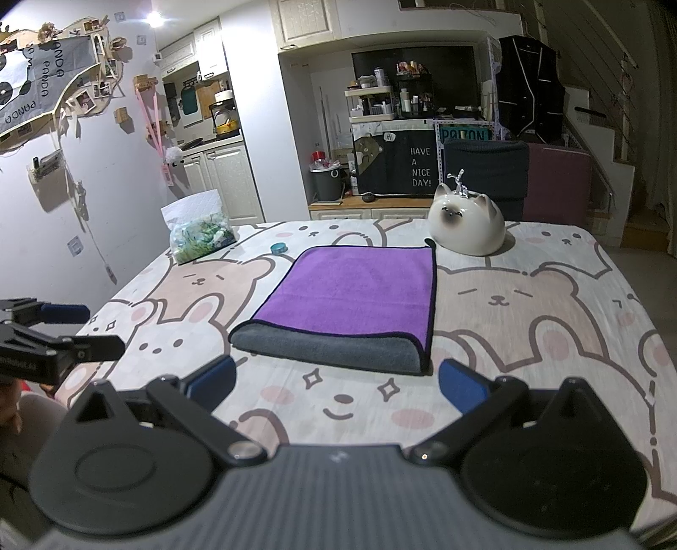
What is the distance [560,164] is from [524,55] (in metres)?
0.744

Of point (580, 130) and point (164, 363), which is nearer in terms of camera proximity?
point (164, 363)

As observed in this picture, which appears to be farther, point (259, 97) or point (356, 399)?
point (259, 97)

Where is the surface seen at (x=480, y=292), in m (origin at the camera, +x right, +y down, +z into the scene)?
(0.242, 0.007, 0.498)

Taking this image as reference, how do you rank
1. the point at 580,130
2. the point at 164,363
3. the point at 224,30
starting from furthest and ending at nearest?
1. the point at 224,30
2. the point at 580,130
3. the point at 164,363

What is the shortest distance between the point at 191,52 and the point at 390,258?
2.714m

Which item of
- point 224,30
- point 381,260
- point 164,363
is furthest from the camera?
point 224,30

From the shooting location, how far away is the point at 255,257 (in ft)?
2.393

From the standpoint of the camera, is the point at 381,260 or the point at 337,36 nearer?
the point at 381,260

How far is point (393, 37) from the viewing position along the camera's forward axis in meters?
1.614

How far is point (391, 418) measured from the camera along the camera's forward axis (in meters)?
0.340

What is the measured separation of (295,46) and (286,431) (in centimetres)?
230.3

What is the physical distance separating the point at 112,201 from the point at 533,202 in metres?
2.252

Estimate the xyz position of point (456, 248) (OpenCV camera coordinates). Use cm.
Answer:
(24.0, -7.9, 60.6)

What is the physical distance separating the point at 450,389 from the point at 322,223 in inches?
29.44

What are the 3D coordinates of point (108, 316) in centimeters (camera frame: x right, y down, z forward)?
(-56.3, 6.9, 62.0)

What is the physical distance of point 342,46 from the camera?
1.818 meters

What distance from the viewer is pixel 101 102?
772mm

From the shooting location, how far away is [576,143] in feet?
4.963

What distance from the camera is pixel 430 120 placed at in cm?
186.3

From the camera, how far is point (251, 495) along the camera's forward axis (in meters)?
0.043

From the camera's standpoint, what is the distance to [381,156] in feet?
7.072

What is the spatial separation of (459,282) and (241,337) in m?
0.381
